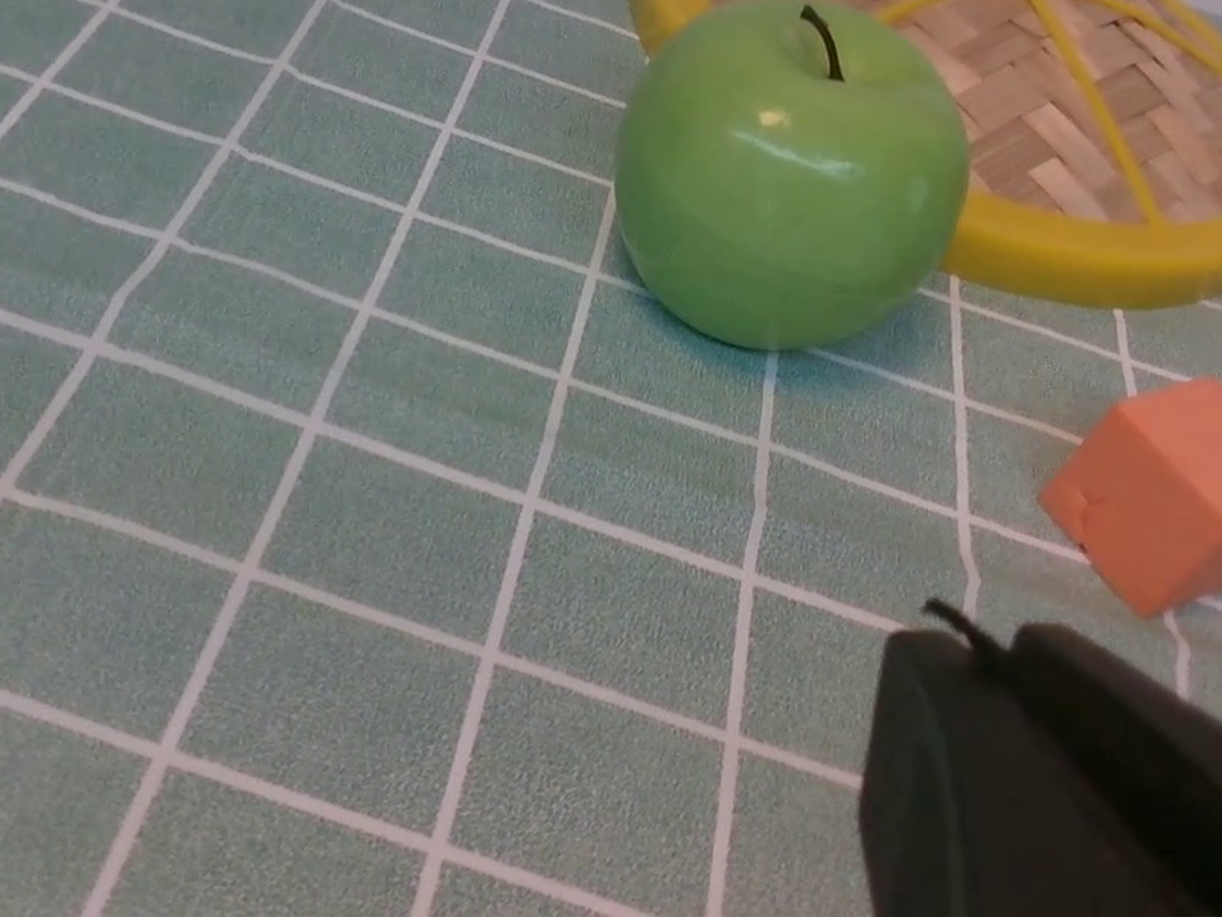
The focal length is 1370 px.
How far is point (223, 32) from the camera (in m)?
0.374
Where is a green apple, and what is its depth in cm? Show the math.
Pixel: (793, 130)
Endpoints: (616, 172), (968, 172)
Apparent span = 968 - 616 = 352 px
Actual span: about 7.8 cm
Depth = focal length * actual span / apparent span = 1370 * 7.8 / 352 = 30.4 cm
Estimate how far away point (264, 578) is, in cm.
25.7
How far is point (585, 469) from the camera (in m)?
0.297
